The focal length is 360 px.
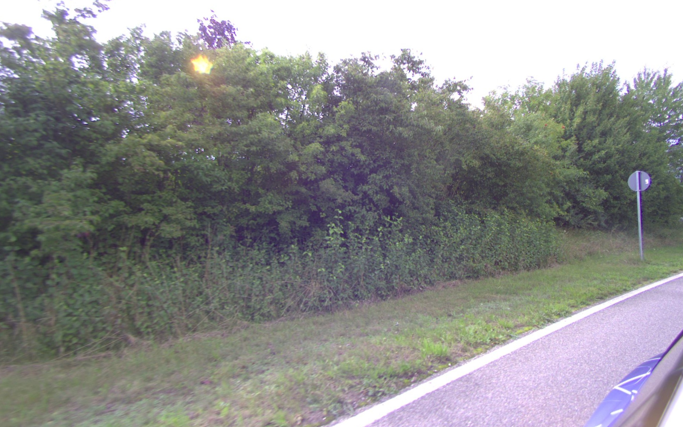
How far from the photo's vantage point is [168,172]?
5795 mm

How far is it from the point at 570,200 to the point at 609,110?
16.9ft

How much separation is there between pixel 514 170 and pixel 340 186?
7.82 meters

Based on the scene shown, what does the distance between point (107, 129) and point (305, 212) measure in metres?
3.81

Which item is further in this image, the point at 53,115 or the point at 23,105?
the point at 53,115

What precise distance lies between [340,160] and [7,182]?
517cm

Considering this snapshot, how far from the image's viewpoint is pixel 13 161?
4.52 m

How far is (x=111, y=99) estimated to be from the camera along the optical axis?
4.83 meters

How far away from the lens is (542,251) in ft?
33.7

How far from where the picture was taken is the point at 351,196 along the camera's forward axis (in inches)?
315

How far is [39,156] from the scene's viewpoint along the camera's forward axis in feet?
15.2

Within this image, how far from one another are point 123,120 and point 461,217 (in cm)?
843

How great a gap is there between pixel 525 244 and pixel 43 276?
10446 mm

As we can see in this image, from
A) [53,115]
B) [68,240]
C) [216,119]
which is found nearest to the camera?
[68,240]

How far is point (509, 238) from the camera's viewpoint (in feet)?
31.2

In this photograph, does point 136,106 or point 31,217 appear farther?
point 136,106

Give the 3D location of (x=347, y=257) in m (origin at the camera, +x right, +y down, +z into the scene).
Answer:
(0.11, 0.79, 6.68)

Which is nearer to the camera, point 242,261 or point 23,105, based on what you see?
point 23,105

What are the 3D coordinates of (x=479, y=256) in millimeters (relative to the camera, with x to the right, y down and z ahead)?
(3244, 967, 8570)

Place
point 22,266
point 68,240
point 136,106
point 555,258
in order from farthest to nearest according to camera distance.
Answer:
point 555,258 > point 136,106 > point 68,240 > point 22,266

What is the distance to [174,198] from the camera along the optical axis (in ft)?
18.8

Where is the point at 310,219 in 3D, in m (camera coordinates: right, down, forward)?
(-0.70, 0.14, 8.23)

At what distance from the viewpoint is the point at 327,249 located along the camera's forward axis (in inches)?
256
